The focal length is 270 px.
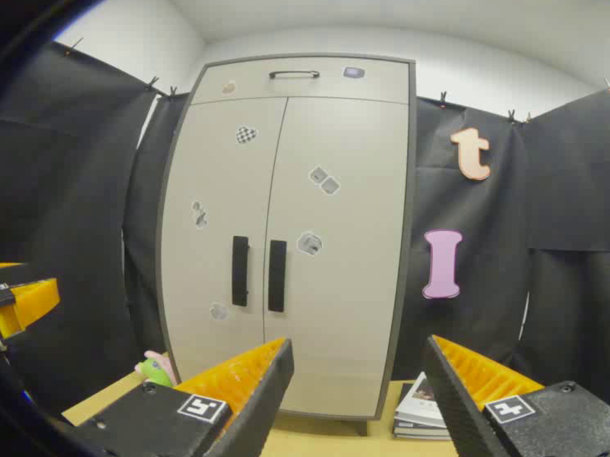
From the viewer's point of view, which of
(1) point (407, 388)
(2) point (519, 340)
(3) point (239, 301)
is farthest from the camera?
(2) point (519, 340)

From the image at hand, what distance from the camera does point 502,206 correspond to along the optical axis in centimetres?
90.4

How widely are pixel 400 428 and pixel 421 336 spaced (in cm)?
55.1

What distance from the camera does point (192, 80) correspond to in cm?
116.7

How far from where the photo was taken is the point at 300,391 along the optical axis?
491 millimetres

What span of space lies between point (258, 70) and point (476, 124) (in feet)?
3.36

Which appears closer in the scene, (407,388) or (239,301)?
(239,301)

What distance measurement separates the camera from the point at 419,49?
1095 mm

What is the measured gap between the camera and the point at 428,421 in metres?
0.44

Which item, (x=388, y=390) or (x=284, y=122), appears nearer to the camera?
(x=284, y=122)

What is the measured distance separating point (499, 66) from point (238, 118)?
161.1 centimetres

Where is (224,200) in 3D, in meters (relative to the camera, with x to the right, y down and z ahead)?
(-0.162, -0.062, 0.508)

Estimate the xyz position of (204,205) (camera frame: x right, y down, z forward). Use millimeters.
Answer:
(-207, -55, 512)

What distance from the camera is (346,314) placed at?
46.8 centimetres

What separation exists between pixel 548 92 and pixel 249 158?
1.82 meters

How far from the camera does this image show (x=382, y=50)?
1.13 meters

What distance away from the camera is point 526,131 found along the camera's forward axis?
879 mm

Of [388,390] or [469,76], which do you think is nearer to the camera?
[388,390]

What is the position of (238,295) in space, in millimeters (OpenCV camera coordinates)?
(-128, 138, 467)

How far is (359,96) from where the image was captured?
49.3cm

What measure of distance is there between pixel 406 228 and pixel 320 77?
42.4 centimetres

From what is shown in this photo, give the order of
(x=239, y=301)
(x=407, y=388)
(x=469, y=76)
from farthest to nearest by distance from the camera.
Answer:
(x=469, y=76), (x=407, y=388), (x=239, y=301)

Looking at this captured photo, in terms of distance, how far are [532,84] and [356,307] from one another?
1800 millimetres
